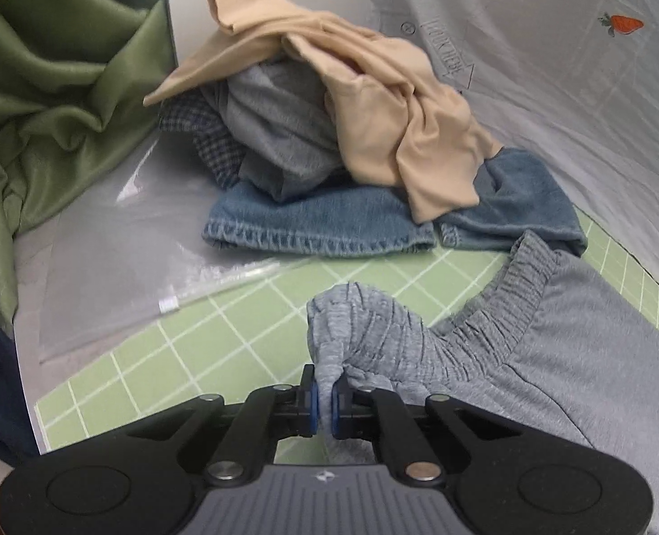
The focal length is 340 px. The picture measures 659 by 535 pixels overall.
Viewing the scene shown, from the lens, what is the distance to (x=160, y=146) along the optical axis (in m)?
0.385

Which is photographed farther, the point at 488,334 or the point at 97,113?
the point at 97,113

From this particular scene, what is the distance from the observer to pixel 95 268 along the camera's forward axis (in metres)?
0.267

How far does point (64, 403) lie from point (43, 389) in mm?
30

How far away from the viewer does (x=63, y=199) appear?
1.092 feet

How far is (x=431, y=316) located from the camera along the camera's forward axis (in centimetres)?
26.1

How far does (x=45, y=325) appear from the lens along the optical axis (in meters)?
0.223

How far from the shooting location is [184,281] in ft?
0.848

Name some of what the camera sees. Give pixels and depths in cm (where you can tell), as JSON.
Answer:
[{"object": "tan garment", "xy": [370, 98], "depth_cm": 26.2}, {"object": "carrot motif", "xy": [621, 24]}, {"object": "grey sweatpants", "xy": [549, 353]}, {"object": "clear plastic sheet", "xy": [114, 246]}, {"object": "green grid mat", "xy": [217, 326], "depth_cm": 24.2}]

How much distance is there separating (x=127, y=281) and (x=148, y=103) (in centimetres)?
20.8

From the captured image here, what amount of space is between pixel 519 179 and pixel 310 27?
12.50 inches

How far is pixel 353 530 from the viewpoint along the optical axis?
0.042m

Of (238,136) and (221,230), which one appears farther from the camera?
(238,136)

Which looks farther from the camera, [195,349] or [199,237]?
[199,237]

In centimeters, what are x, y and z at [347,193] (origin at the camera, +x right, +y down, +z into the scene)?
(1.7, -6.7, 30.0)

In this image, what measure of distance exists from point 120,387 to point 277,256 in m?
0.169

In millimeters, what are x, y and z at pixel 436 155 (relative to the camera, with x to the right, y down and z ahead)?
(114, -122, 335)

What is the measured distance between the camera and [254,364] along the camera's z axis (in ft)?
0.733
